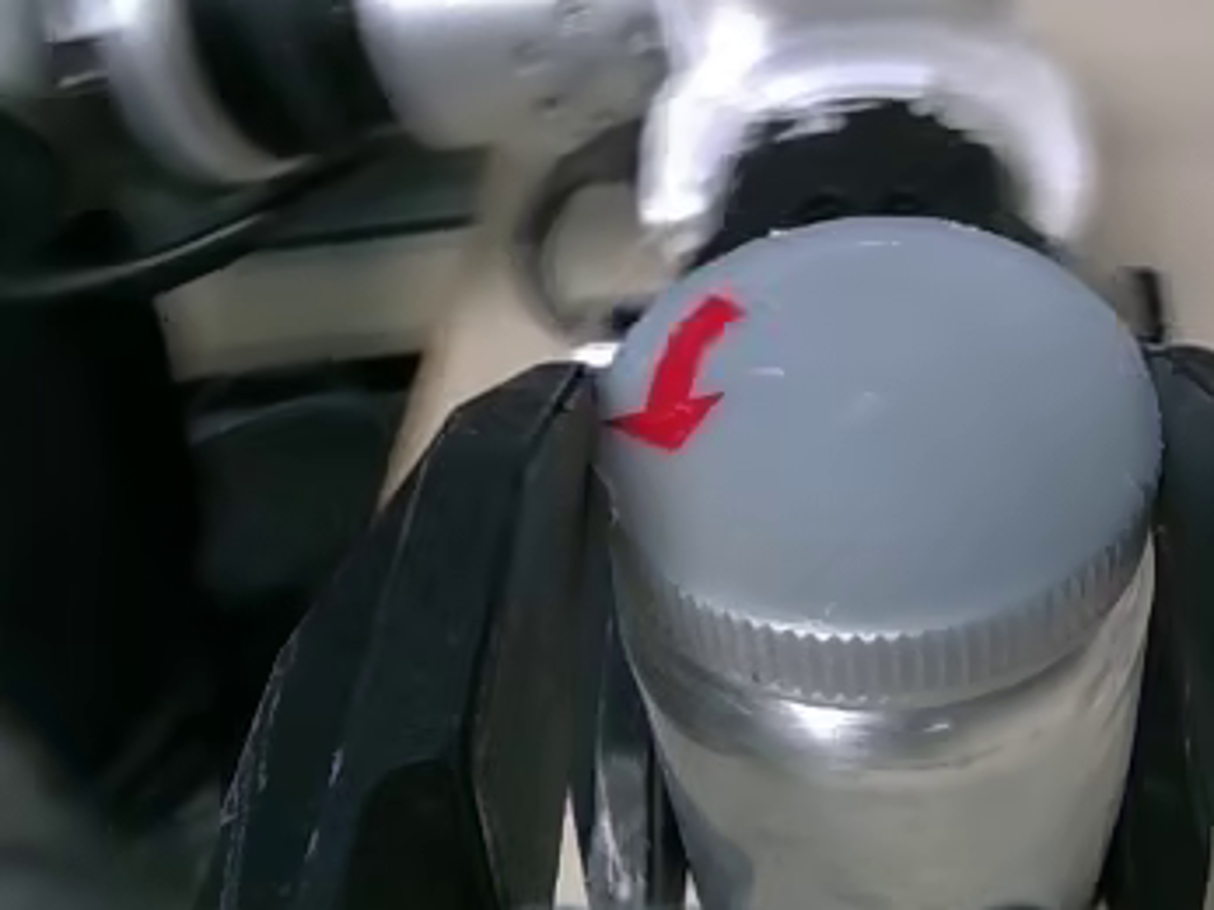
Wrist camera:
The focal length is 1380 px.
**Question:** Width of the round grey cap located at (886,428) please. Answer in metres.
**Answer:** 0.048 m.

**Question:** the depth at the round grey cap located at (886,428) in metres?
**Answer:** 0.119 m.

